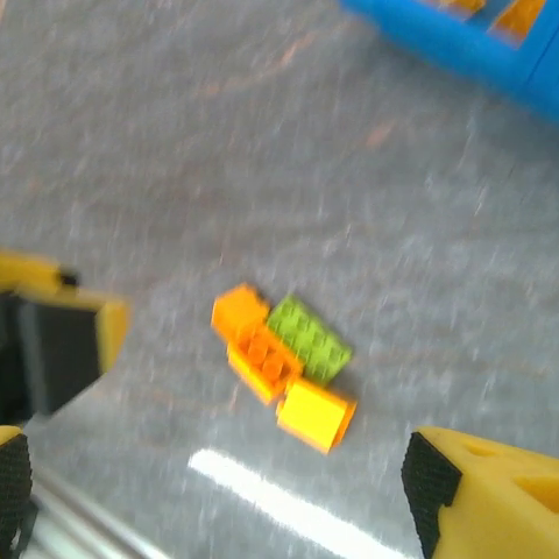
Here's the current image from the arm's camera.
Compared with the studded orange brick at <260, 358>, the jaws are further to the left in the image.
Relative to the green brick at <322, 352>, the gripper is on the left.
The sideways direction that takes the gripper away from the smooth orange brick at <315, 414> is left.
